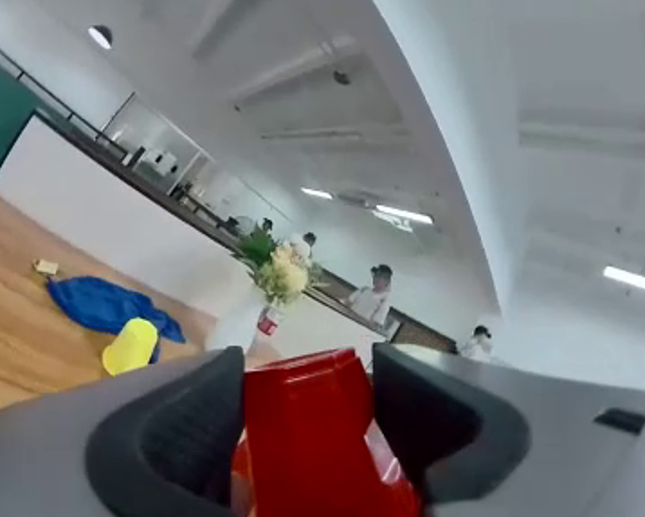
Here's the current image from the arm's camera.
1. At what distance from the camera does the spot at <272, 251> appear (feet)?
Approximately 1.9 feet
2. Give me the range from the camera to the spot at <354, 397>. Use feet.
Approximately 0.3 feet
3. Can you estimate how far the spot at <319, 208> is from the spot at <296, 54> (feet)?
Approximately 11.0 feet
